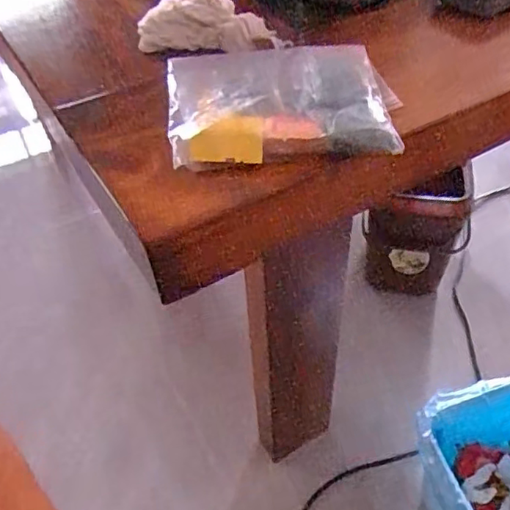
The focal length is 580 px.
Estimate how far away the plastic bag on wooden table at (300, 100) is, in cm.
47.6
